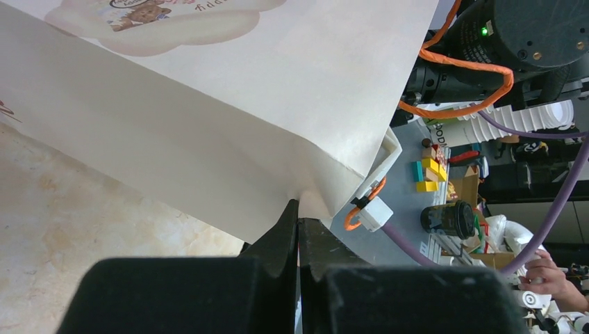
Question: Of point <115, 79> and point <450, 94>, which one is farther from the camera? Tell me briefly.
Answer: When point <450, 94> and point <115, 79> are compared by camera distance, the farther is point <450, 94>.

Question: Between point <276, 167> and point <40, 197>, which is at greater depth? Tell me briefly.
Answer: Of the two, point <276, 167> and point <40, 197>, the farther is point <40, 197>.

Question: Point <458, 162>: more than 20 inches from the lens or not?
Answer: yes

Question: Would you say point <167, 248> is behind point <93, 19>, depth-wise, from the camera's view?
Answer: yes

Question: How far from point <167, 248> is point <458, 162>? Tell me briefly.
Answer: The distance from point <458, 162> to point <167, 248> is 35.4 inches.

